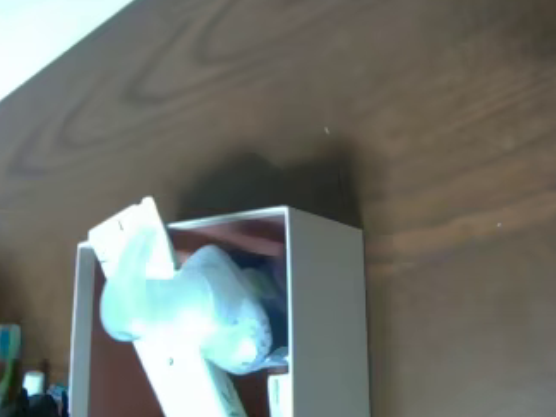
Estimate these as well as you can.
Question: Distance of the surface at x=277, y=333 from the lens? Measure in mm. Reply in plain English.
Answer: The surface at x=277, y=333 lies at roughly 309mm from the camera.

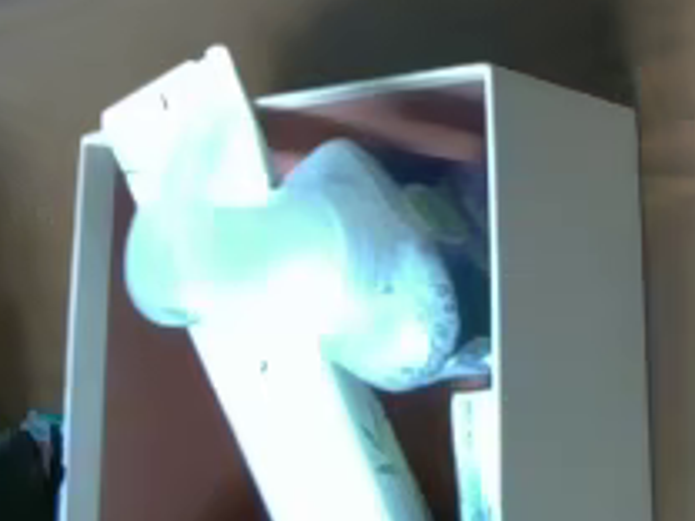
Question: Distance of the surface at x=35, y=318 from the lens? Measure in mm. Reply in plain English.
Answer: The surface at x=35, y=318 lies at roughly 601mm from the camera.

